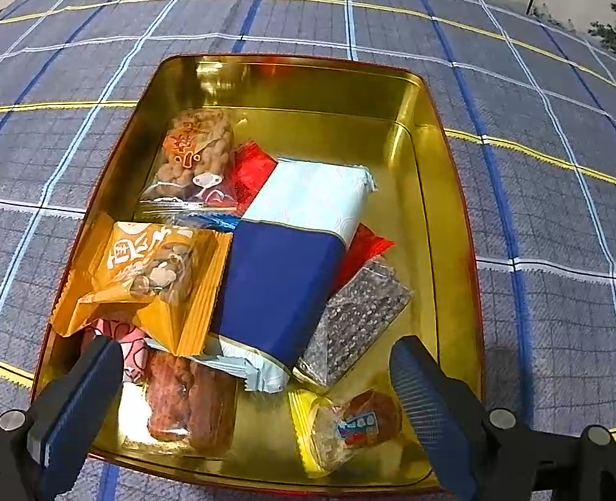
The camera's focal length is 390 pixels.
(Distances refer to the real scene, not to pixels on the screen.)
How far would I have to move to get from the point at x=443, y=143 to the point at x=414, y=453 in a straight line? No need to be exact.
16 cm

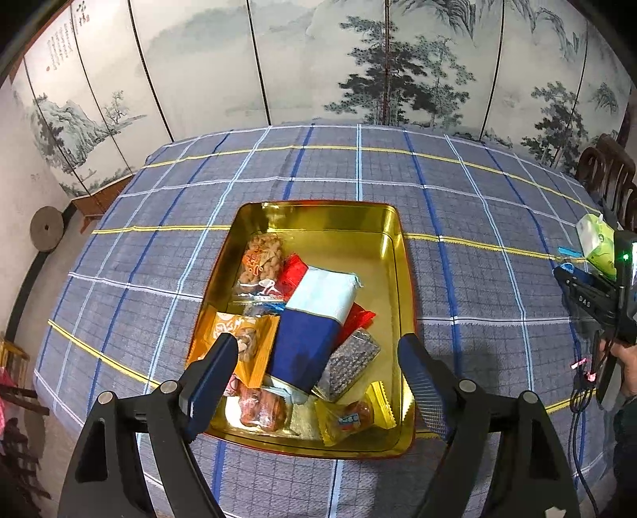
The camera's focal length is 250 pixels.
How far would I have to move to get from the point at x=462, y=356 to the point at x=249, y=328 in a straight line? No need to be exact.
20 cm

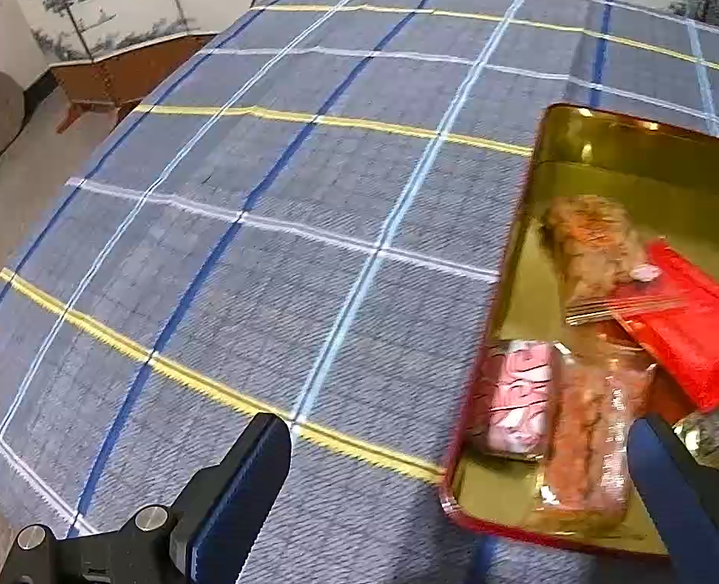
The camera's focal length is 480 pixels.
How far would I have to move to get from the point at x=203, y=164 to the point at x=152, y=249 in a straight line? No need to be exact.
8 cm

